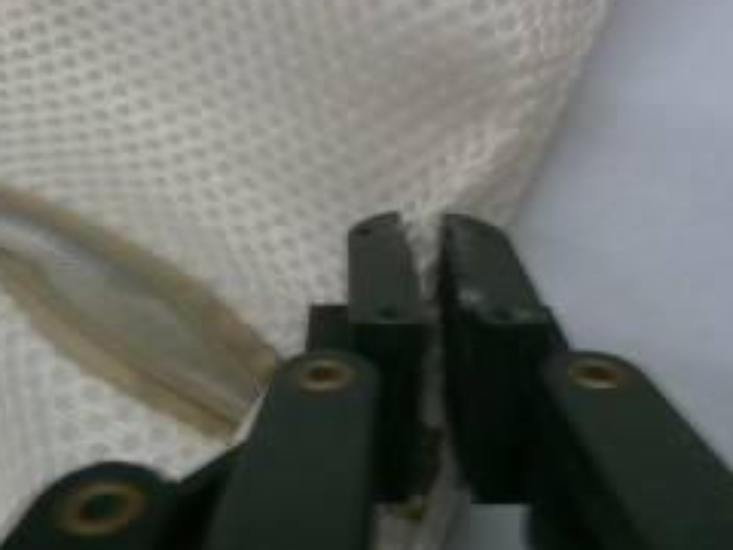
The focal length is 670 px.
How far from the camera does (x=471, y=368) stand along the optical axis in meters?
0.080

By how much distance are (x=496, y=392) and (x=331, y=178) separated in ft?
0.244

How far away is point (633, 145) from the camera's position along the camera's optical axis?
14.6 cm

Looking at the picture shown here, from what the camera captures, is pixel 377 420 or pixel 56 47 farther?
pixel 56 47

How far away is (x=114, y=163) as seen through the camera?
15.0 centimetres

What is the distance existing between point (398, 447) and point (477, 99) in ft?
0.254

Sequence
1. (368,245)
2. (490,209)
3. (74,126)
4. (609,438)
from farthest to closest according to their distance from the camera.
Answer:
(74,126), (490,209), (368,245), (609,438)

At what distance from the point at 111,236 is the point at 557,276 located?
9.5cm

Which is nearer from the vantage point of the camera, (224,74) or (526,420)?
(526,420)

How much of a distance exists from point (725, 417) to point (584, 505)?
85mm

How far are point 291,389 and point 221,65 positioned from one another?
101mm

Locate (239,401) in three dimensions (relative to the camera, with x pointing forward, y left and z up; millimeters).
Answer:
(130, 24, -24)

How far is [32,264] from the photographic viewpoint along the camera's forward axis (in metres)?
0.152

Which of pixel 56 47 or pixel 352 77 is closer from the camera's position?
pixel 352 77

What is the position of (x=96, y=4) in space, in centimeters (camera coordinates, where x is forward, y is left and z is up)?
(15.7, 6.4, 6.5)

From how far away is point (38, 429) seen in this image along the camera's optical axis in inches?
5.15

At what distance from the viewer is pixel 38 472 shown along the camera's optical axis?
130 millimetres

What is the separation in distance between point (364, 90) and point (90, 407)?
3.25 inches

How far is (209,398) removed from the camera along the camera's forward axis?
0.130 metres

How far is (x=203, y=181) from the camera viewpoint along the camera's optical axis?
0.481ft

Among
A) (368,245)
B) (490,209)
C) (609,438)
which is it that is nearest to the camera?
(609,438)

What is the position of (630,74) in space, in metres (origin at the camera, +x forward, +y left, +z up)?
(0.149, -0.061, 0.046)

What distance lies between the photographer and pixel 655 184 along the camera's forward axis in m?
0.144
